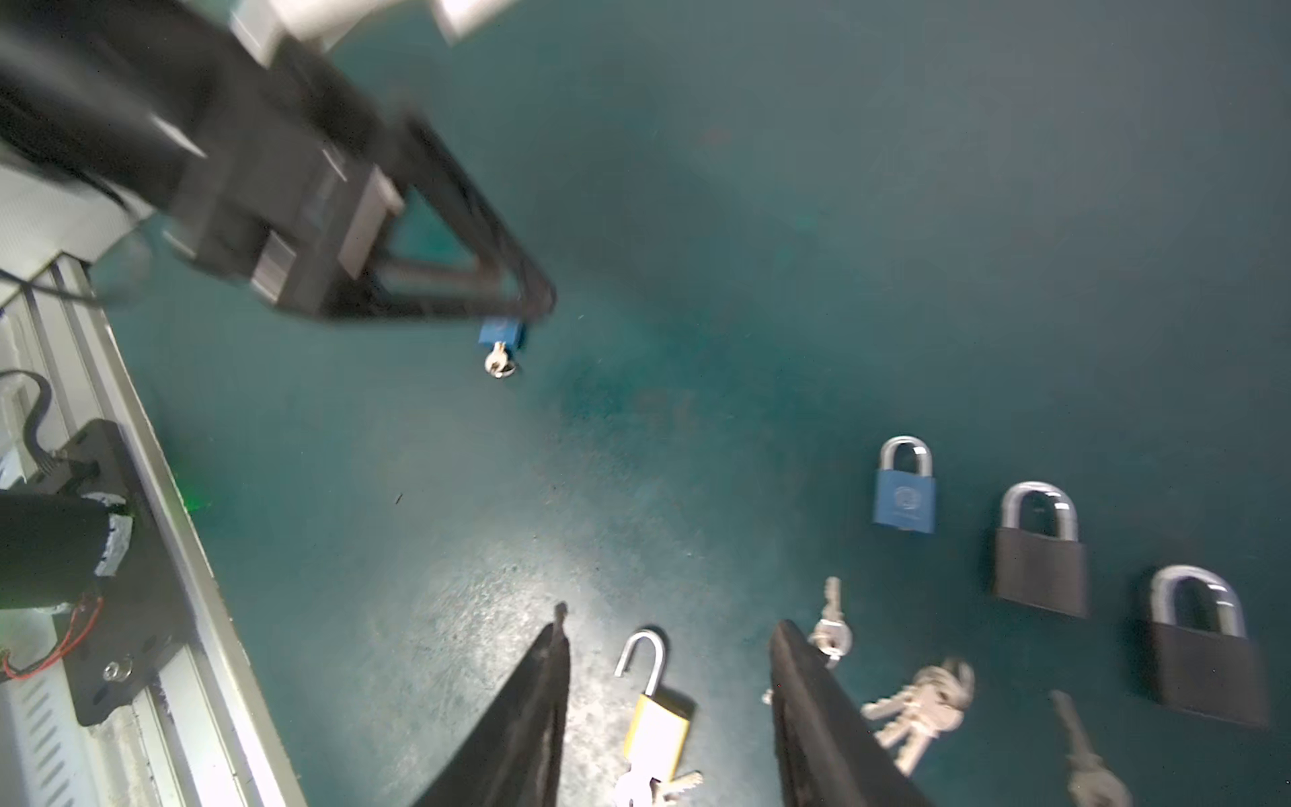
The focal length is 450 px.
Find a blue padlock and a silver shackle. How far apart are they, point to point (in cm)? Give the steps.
Blue padlock: at (903, 491), depth ≈ 21.3 cm
Silver shackle: at (894, 444), depth ≈ 22.7 cm
Difference across the image ≈ 2.0 cm
Depth difference = 22.7 - 21.3 = 1.4 cm
Distance = √(difference across the image² + depth difference²) = √(2.0² + 1.4²) = 2.4 cm
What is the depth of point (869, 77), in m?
0.31
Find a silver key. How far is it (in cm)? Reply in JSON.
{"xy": [1086, 780], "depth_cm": 17.5}
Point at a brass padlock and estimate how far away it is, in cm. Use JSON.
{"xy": [656, 735], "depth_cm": 20.2}
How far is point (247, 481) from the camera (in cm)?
30.4
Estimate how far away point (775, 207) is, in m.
0.29
